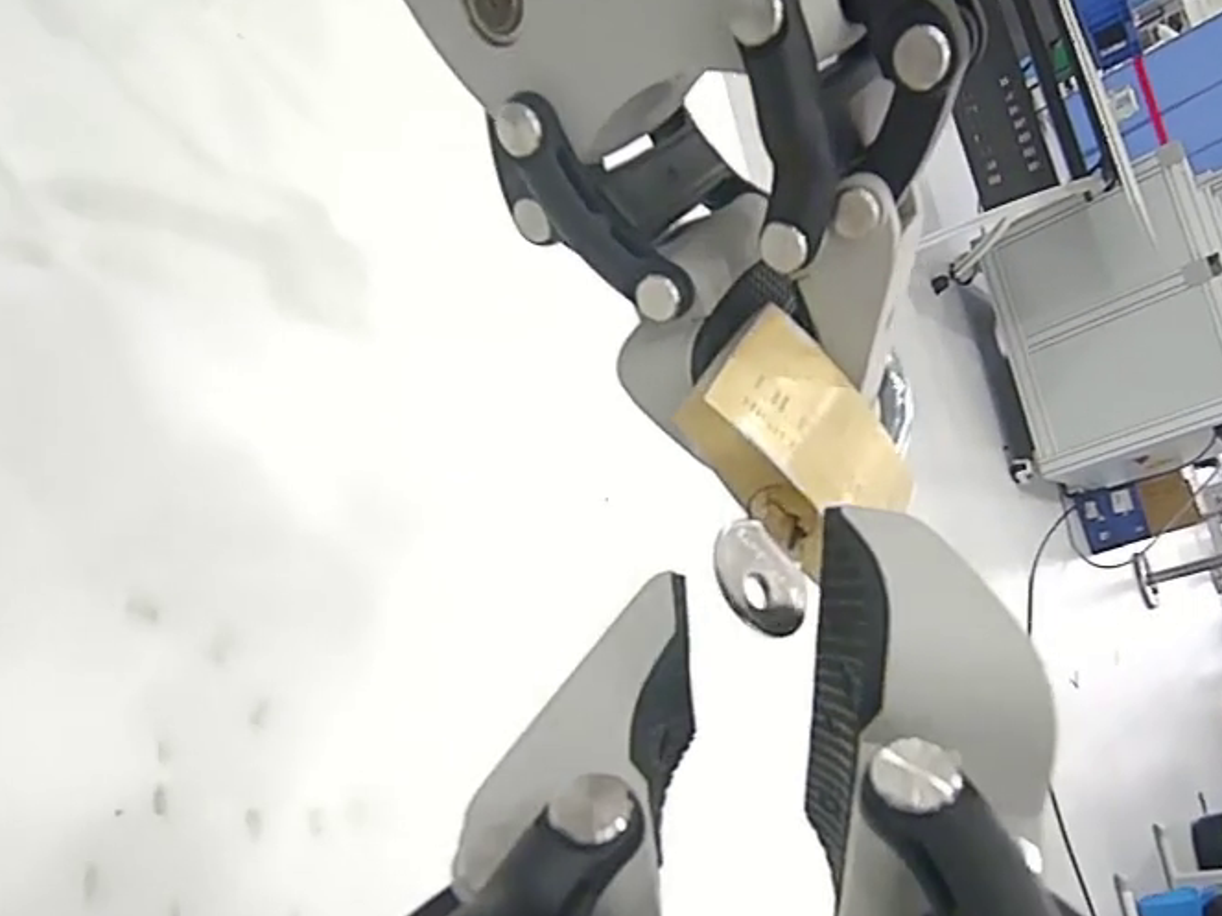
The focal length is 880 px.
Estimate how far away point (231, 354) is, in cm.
26.7
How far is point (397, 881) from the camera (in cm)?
26.3
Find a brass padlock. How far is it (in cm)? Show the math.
Location: (773, 417)
Endpoints: (740, 502), (855, 387)
Span in the image = sqrt((855 - 740)^2 + (502 - 387)^2) = 163 px
True span ≈ 2.8 cm
Distance = focal length * true span / span in the image = 880 * 2.8 / 163 = 15.1 cm
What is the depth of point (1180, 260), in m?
2.993
